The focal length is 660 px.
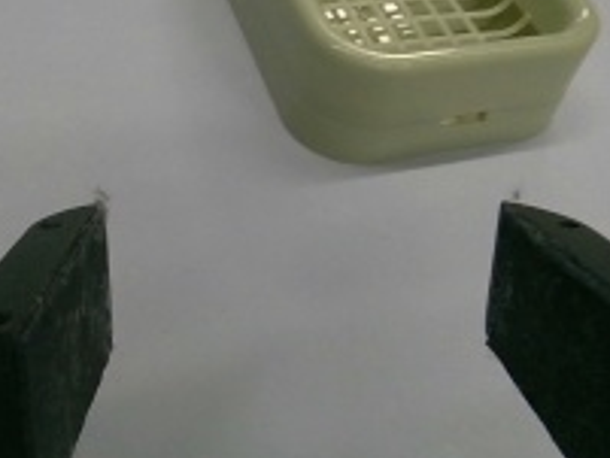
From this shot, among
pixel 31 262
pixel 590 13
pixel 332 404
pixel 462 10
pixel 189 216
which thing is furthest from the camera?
pixel 462 10

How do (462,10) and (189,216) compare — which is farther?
(462,10)

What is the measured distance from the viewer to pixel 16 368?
0.06m

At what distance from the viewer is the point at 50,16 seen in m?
0.20

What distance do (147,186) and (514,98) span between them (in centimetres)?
10.1

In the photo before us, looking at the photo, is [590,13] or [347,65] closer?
[347,65]

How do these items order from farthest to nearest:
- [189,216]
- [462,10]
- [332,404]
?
[462,10] > [189,216] > [332,404]

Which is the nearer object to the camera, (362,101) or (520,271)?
(520,271)

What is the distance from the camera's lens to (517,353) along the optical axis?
0.315ft

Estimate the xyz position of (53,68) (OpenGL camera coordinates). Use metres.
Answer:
(-0.074, 0.047, -0.185)

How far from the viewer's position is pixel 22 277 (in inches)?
2.93

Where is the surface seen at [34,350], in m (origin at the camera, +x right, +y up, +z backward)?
(-0.028, -0.013, -0.066)

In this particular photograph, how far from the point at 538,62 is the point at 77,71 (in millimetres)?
127

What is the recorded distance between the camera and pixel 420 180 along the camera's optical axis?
7.24 inches

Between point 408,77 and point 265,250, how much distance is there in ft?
0.18

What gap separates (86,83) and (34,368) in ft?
0.44

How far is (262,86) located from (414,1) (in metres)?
0.06

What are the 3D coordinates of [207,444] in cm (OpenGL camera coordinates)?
(-1.9, -4.3, -13.0)

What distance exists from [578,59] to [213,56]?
102 millimetres

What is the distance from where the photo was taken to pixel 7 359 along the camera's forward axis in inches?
2.47

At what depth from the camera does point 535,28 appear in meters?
0.19

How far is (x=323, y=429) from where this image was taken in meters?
0.14

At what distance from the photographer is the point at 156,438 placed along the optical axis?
0.422 feet
